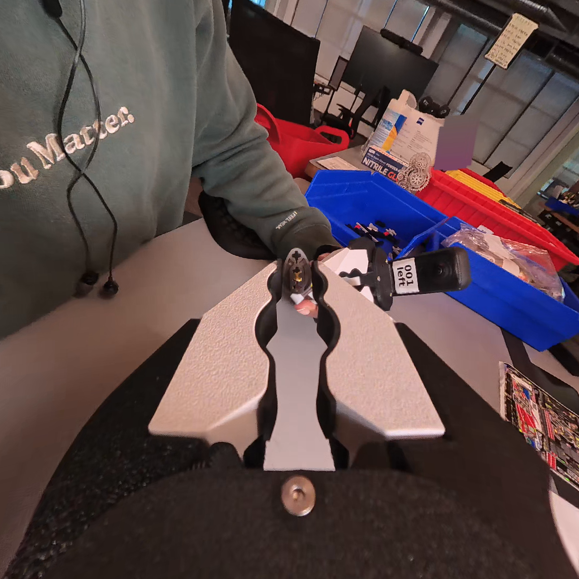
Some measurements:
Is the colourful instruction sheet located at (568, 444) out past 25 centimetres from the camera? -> yes
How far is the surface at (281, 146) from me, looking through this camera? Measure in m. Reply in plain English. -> Seen from the camera, the surface at (281, 146) lies at a depth of 0.916 metres.
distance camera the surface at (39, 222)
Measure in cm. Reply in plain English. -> The surface at (39, 222) sits 21.8 centimetres from the camera.
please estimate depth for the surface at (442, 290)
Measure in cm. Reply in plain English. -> The depth of the surface at (442, 290) is 29.6 centimetres.
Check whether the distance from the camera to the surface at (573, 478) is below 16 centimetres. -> no
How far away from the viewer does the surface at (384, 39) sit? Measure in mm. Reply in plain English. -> The depth of the surface at (384, 39) is 4570 millimetres.
